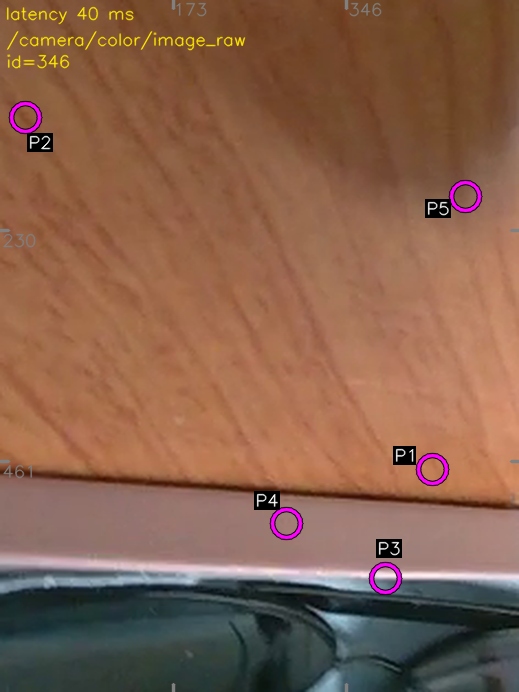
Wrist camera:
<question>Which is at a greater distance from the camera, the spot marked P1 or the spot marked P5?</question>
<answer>the spot marked P1</answer>
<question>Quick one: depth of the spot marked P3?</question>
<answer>124mm</answer>
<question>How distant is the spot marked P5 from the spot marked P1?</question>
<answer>49mm</answer>
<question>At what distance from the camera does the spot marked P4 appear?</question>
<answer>121mm</answer>
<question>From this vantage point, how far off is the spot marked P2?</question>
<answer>84mm</answer>
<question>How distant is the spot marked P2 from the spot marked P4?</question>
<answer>66mm</answer>
